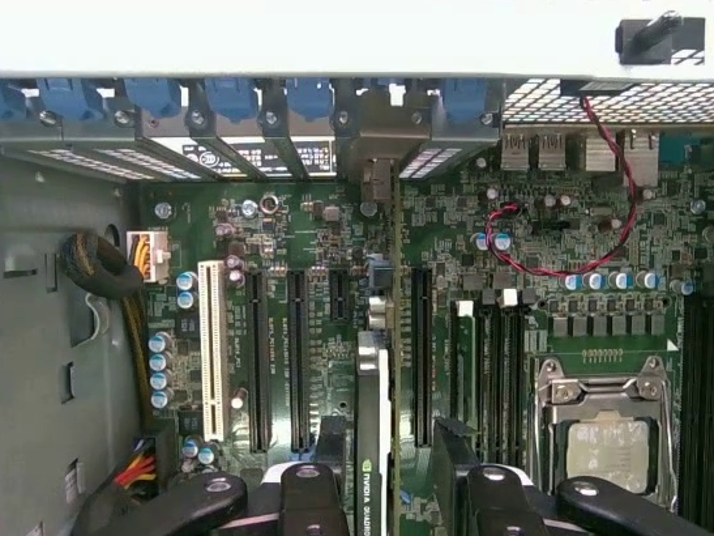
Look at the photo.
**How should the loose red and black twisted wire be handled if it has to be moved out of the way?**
Gently, without tugging its ends

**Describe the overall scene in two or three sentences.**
The view looks down into an open computer case holding a green circuit board crowded with slots, capacitors and connectors. A row of metal slot covers with blue clips runs along the top, and a twisted red and black wire loops across the upper right. Black gripper fingers reach in from the bottom edge, near a card standing upright in the board.

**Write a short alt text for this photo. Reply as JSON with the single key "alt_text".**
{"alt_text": "Looking down into an open computer case with a green circuit board, expansion slots and a black robot gripper at the bottom edge"}

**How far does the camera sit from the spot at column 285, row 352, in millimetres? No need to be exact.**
257 millimetres

